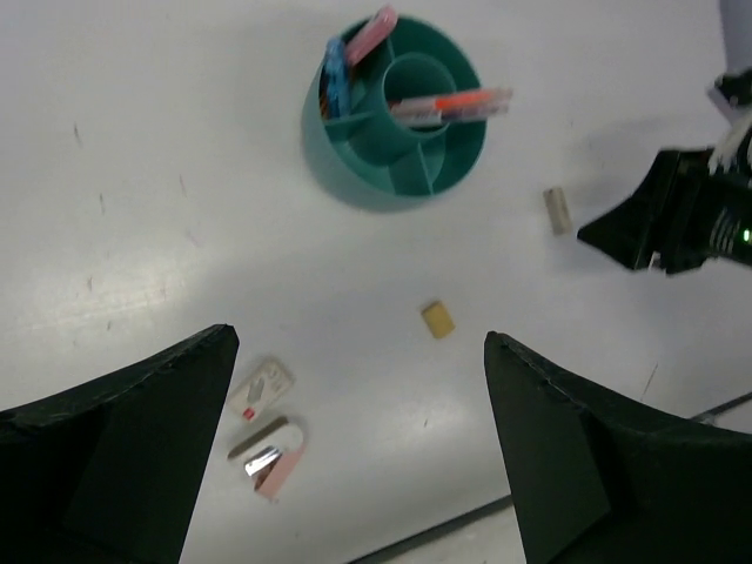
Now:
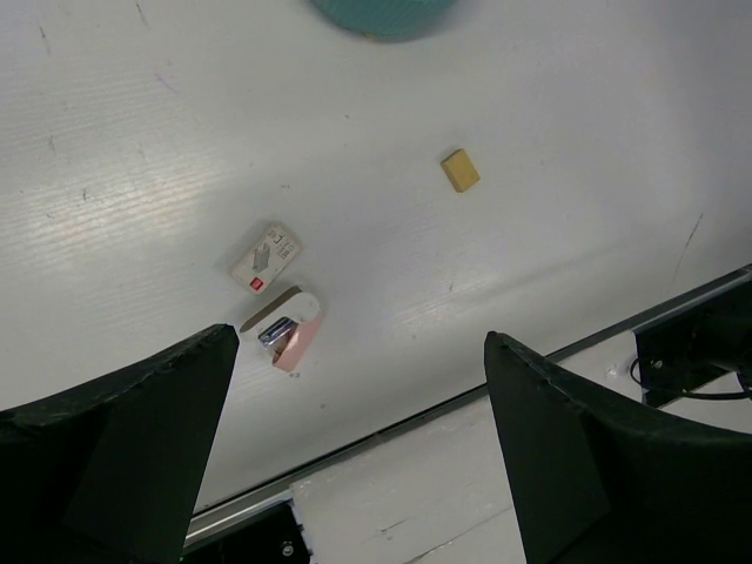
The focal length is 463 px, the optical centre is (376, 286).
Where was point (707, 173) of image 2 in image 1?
[660, 328]
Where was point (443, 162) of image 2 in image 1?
[423, 312]
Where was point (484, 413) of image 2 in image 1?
[452, 550]
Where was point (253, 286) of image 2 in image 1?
[245, 415]
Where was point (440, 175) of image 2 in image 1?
[420, 323]
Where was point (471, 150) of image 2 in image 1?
[448, 303]
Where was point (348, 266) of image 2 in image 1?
[332, 400]
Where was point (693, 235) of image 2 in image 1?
[650, 383]
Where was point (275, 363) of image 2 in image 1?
[257, 489]
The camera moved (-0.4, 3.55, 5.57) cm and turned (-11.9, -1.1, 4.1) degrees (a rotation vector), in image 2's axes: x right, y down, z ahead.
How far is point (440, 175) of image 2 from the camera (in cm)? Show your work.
Same point in image 1: (420, 323)
Lens distortion: small
With the camera's turn undone = (420, 323) rotated by (11.9, 1.1, -4.1) degrees = (428, 223)
Shift in y = 223 - 175 = 48 px
Pixels from centre = 223 - 286 = -63 px
Depth = (focal length × move down - pixels from centre × move ahead) / shift = (463 × 3.55 - (-63) × 5.57) / 48 = (1643.65 - (-350.91)) / 48 = 1994.56 / 48 = 41.6 cm
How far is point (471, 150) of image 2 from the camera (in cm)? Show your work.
Same point in image 1: (448, 303)
Lens distortion: small
With the camera's turn undone = (448, 303) rotated by (11.9, 1.1, -4.1) degrees = (456, 200)
Shift in y = 200 - 150 = 50 px
Pixels from centre = 200 - 286 = -86 px
Depth = (focal length × move down - pixels from centre × move ahead) / shift = (463 × 3.55 - (-86) × 5.57) / 50 = (1643.65 - (-479.02)) / 50 = 2122.67 / 50 = 42.5 cm
